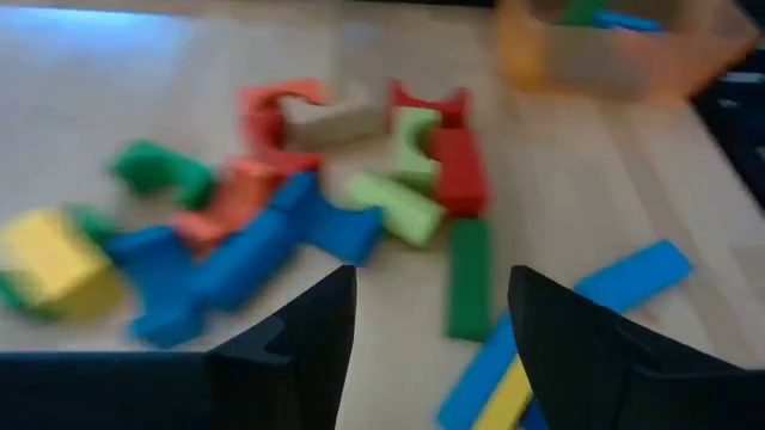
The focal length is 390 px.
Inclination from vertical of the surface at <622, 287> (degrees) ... 87
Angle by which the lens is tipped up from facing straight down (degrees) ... 33
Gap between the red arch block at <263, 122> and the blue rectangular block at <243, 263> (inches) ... 1.1
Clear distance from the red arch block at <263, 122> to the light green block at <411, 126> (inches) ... 1.9
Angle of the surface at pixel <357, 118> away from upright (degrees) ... 4
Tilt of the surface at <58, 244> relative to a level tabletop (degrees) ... 0
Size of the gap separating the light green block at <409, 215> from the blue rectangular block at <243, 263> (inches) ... 1.5
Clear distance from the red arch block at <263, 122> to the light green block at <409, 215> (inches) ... 0.9
